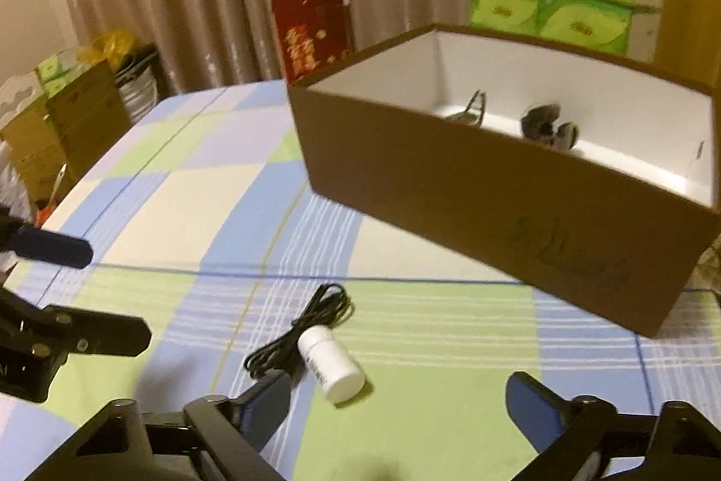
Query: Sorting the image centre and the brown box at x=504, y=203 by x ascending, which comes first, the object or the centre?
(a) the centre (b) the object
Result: (a)
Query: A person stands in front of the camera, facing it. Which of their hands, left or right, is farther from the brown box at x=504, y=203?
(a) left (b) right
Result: (b)
